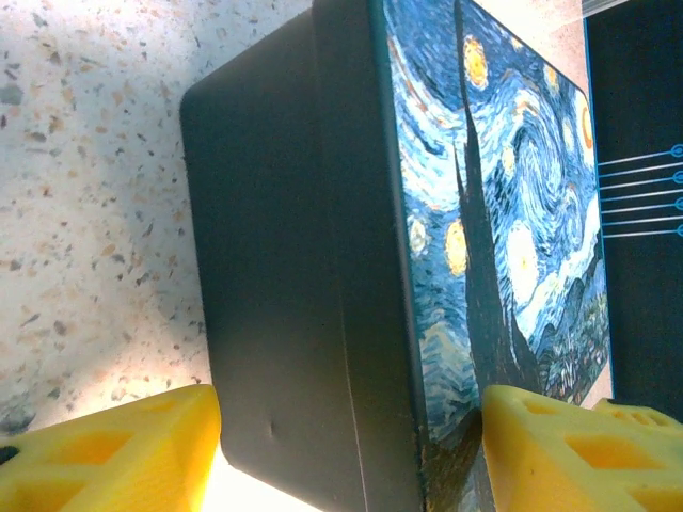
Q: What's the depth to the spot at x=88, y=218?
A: Around 10.3 cm.
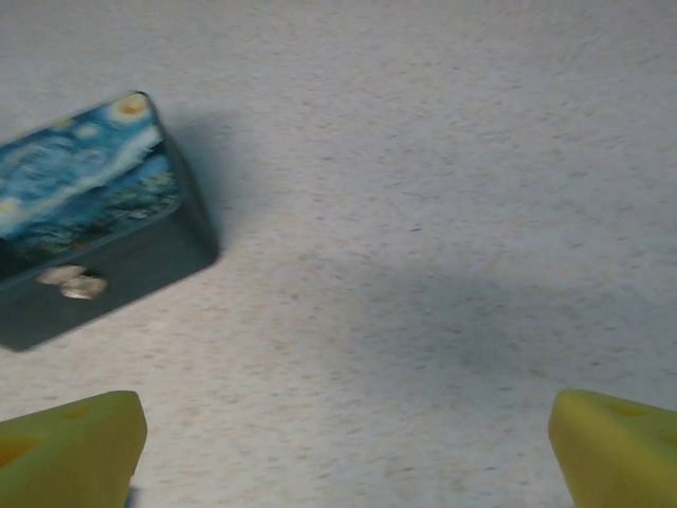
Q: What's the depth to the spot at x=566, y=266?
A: Around 28.2 cm.
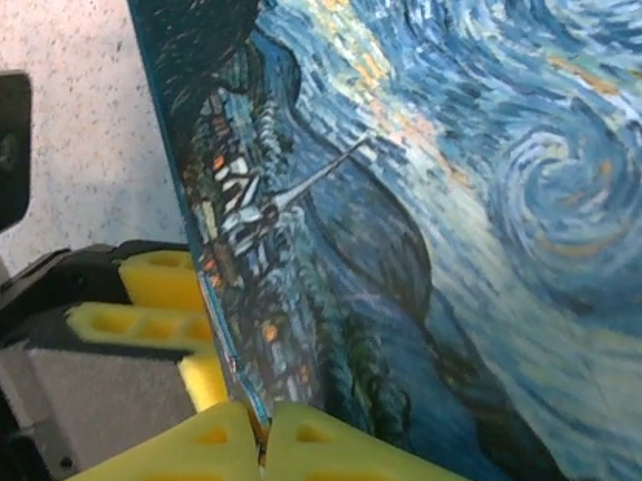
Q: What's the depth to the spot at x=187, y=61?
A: Around 12.9 cm.
